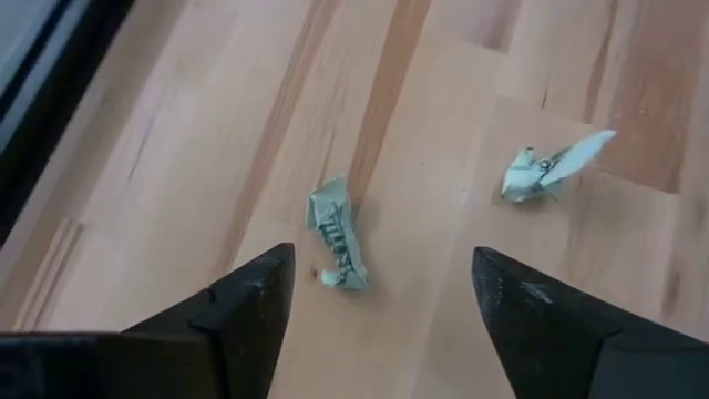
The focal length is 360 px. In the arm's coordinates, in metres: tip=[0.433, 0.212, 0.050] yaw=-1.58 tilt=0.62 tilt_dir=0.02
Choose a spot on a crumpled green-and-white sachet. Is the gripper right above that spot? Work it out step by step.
Crumpled green-and-white sachet: pixel (337, 235)
Going straight down, the gripper lands at: (383, 276)
Error right in the picture ~ -0.019 m
Error up in the picture ~ 0.016 m
Picture right, in the arm's axes = (cos(yaw), sin(yaw)) = (cos(-1.58), sin(-1.58)) = (-0.009, -1.000)
Picture up, in the arm's axes = (-sin(yaw), cos(yaw)) = (1.000, -0.009)
Move = error right * picture right + error up * picture up = -0.019 * (-0.009, -1.000) + 0.016 * (1.000, -0.009) = (0.016, 0.019) m
New position = tip + move = (0.433, 0.212) + (0.016, 0.019) = (0.449, 0.231) m
Length of the move = sqrt(0.016**2 + 0.019**2) = 0.025 m
Lined up (within 0.02 m)? 0.025 >= 0.02, so no
